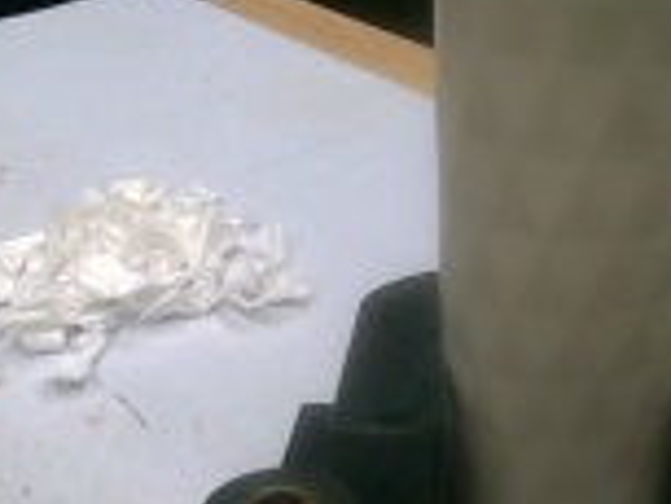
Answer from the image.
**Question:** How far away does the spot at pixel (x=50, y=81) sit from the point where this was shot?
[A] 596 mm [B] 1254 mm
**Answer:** [A]

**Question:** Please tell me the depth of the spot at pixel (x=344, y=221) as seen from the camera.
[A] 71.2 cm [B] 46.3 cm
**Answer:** [B]

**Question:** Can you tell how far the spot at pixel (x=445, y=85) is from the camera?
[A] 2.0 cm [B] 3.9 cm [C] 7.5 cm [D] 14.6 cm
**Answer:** [C]

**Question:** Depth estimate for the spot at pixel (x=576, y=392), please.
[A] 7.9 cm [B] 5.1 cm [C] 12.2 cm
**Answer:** [A]

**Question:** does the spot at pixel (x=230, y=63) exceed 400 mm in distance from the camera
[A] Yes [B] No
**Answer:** [A]

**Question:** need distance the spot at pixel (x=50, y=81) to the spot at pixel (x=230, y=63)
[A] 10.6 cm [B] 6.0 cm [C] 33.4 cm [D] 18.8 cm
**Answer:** [A]

